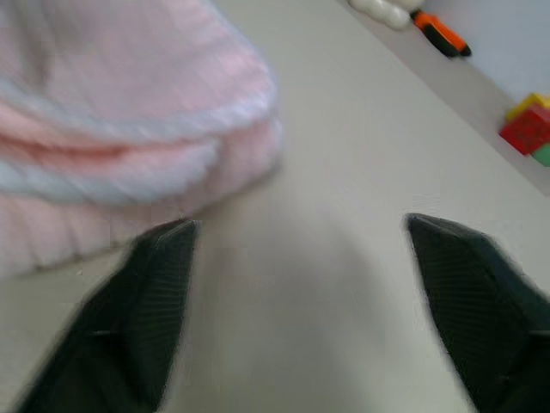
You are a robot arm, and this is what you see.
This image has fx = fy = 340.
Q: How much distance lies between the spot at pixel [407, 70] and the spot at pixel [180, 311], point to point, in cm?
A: That's roughly 39.4 cm.
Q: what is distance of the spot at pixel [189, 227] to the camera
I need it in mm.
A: Looks like 95 mm.
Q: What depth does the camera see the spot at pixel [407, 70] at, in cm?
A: Its depth is about 38.3 cm.
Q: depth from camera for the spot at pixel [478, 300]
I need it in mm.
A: About 68 mm from the camera.
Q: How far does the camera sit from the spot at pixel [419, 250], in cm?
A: Around 9.6 cm.
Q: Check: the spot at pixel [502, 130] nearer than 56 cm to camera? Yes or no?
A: yes
